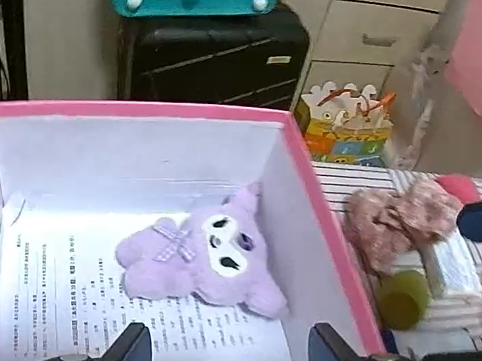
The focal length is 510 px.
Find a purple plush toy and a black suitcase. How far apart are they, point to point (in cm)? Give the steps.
Purple plush toy: pixel (217, 257), depth ≈ 34.4 cm
Black suitcase: pixel (239, 59), depth ≈ 92.2 cm
Offset in the image plane ≈ 31.9 cm
Depth offset = 92.2 - 34.4 = 57.8 cm
Total distance = √(offset in the image plane² + depth offset²) = √(31.9² + 57.8²) = 66.0 cm
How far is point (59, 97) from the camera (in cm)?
113.8
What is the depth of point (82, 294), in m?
0.343
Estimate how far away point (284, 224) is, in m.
0.346
